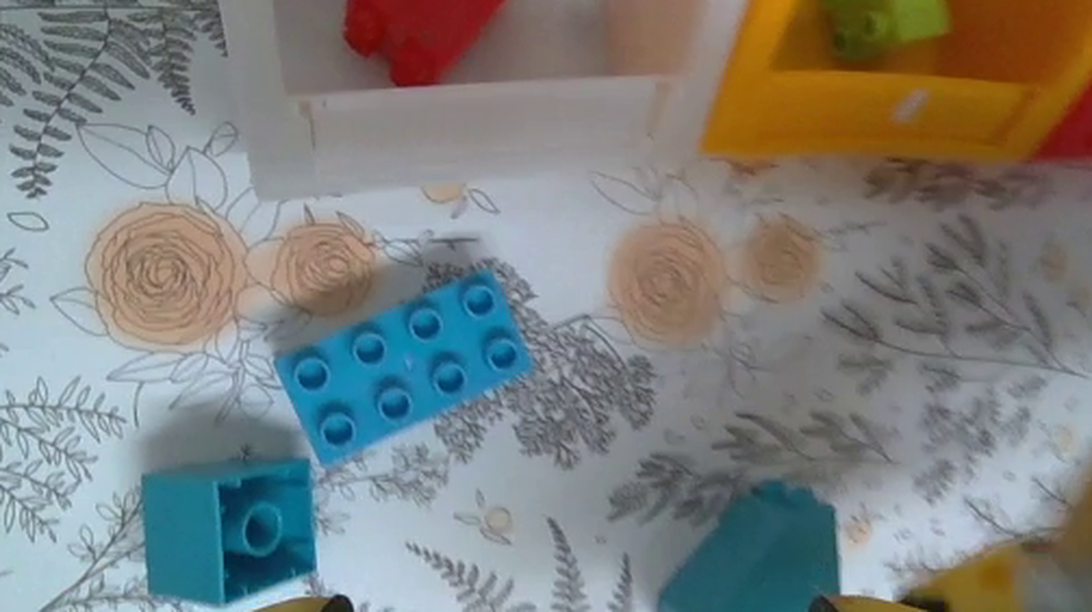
<question>Does nudging the blue lego at 743,591 on its left side, as the camera sees it, move it farther or closer, relative to the blue brick at 396,370?</question>
<answer>Farther</answer>
<question>If this image were displayed normally, would the blue lego at 743,591 show up on the left or right half?</question>
<answer>Right</answer>
<question>If the photo were flipped upside down, which of the blue brick at 396,370 or the blue lego at 743,591 would end up nearer the top edge?</question>
<answer>The blue lego</answer>
